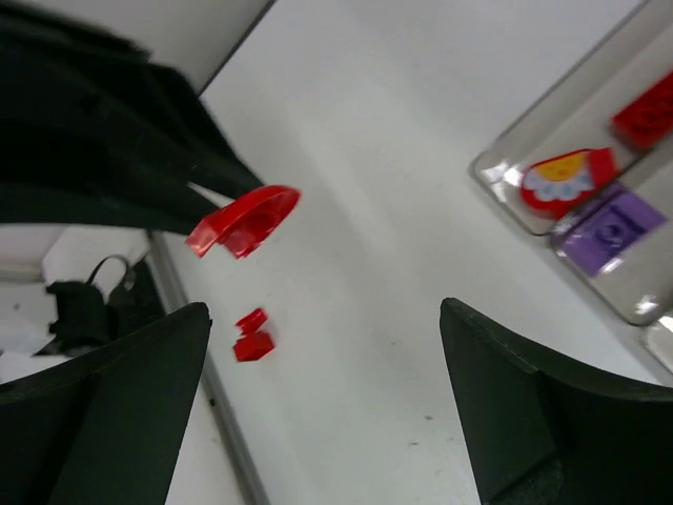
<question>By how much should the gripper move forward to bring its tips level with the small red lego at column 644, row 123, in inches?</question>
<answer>6.9 in.</answer>
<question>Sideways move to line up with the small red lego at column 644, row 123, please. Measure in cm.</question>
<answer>22.2 cm to the right.</answer>
